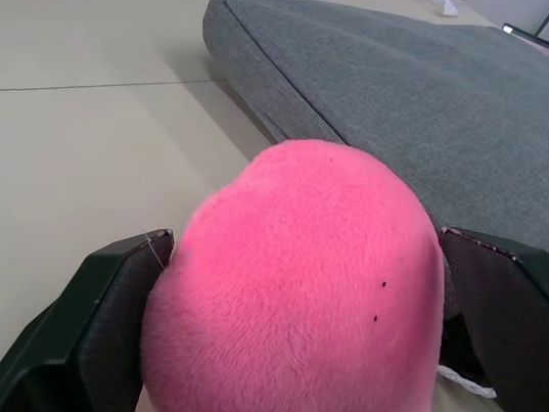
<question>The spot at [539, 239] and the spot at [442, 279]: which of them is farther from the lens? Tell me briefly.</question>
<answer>The more distant is the spot at [539, 239].</answer>
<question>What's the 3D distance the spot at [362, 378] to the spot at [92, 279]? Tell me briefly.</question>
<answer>approx 2.1 inches</answer>
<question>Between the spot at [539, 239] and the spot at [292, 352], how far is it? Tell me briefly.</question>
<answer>The distance is about 4.9 inches.</answer>
